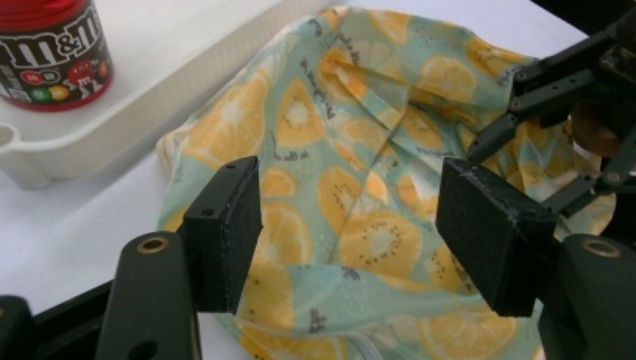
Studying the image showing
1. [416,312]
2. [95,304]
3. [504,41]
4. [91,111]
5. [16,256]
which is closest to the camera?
[95,304]

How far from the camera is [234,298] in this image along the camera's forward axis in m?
0.081

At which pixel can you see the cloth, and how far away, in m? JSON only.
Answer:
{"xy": [353, 194], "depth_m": 0.196}

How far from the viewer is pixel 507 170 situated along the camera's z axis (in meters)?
0.245

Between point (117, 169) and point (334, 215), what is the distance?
128 mm

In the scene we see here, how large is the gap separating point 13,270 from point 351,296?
16.0 cm

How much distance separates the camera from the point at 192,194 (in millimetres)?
134

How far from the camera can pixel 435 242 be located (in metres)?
0.196

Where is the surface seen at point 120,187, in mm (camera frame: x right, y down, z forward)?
(-112, 4, 190)

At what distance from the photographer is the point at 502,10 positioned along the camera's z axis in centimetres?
41.2

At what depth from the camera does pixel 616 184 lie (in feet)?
0.574

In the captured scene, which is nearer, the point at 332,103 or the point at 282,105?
the point at 282,105

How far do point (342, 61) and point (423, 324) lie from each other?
167 millimetres

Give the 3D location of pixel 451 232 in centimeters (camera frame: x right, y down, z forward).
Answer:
(3.9, 1.5, 9.8)

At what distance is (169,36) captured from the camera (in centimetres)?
25.5

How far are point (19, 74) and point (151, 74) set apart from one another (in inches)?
2.96

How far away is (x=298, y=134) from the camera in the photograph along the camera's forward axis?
19.8 centimetres

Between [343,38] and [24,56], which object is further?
[343,38]
